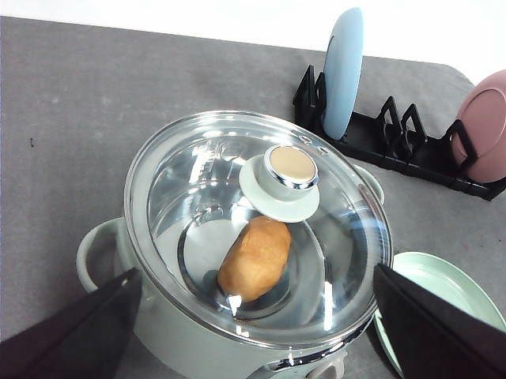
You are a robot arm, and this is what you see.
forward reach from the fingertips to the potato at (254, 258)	17.8 centimeters.
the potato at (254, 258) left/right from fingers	Left 0.5 centimeters.
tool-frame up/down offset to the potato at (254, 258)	Down 10.2 centimeters.
